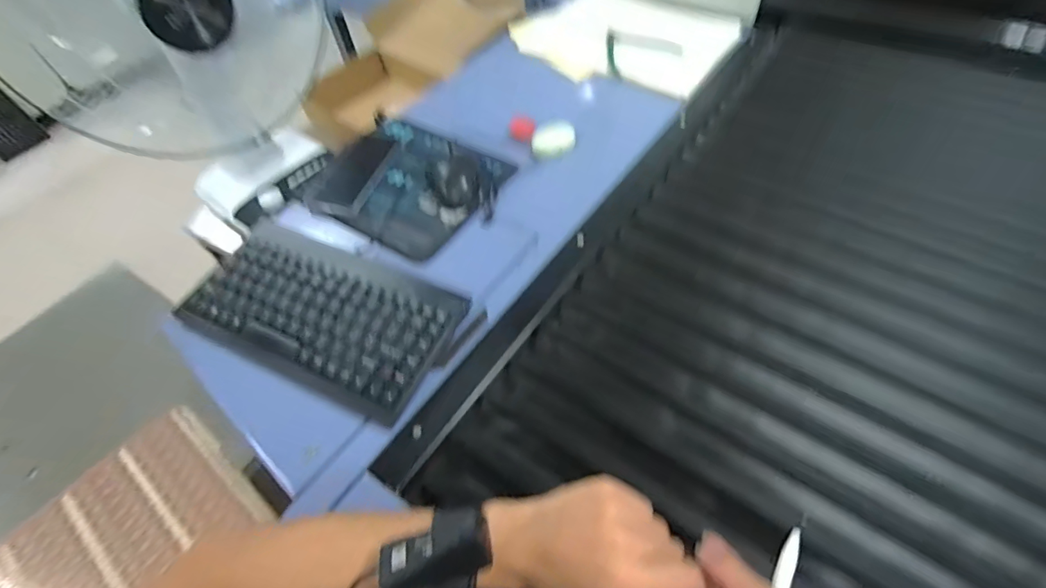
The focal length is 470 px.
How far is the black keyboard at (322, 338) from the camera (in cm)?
49.5
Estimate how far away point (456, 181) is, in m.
0.602
